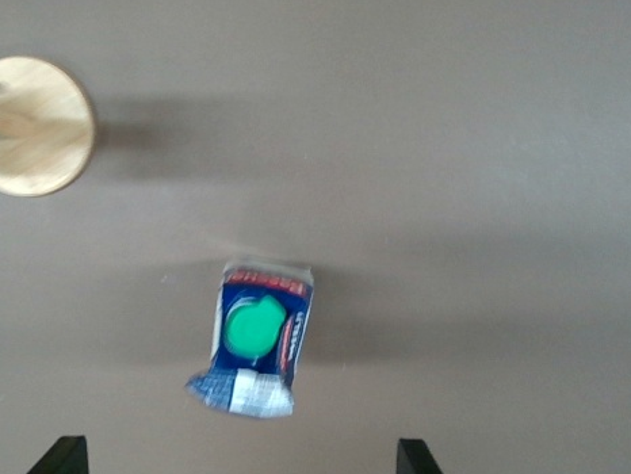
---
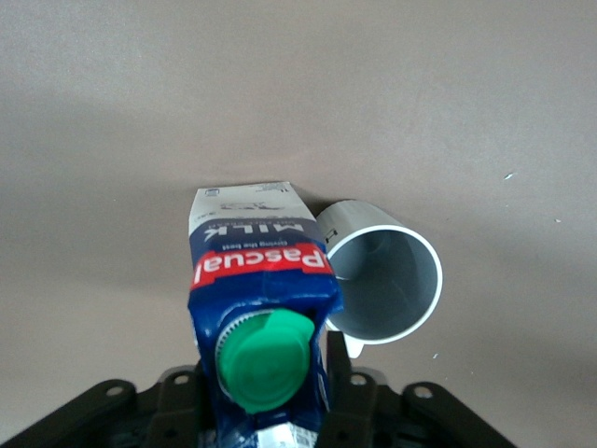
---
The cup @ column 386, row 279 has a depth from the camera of twelve inches.
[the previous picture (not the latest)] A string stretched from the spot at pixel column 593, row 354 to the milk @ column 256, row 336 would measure fifteen inches.
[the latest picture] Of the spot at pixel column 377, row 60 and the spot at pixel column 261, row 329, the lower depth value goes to the spot at pixel column 261, row 329.
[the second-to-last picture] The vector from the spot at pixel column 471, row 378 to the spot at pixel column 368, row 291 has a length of five inches.
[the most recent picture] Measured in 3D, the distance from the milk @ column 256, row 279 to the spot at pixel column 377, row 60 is nine inches.
